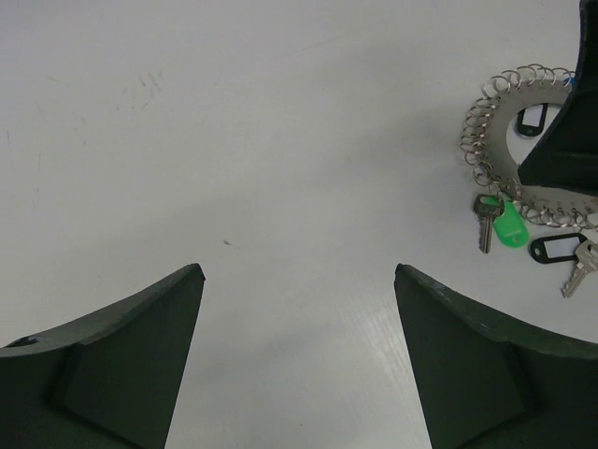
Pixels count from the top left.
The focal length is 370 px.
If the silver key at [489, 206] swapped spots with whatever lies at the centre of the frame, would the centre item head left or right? right
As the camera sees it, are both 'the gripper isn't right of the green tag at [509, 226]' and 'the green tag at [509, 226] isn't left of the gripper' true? yes
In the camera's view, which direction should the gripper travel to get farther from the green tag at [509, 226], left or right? left
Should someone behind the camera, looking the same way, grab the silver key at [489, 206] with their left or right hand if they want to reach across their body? left
